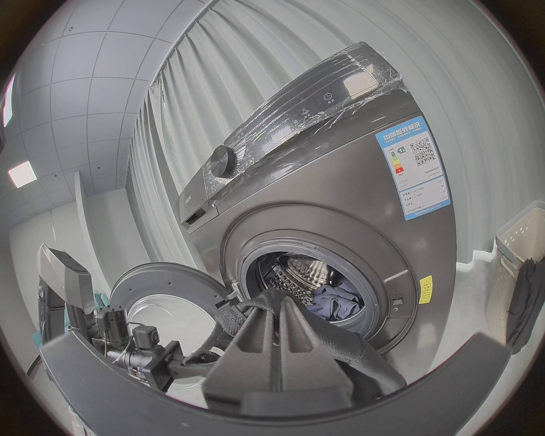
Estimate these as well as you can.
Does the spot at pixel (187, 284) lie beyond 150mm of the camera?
yes
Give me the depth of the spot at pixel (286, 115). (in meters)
approximately 0.175m
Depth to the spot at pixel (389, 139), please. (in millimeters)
approximately 126mm
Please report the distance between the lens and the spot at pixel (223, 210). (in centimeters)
approximately 29.8cm
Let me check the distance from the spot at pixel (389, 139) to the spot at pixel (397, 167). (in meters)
approximately 0.033m
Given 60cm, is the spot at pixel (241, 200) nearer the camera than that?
yes
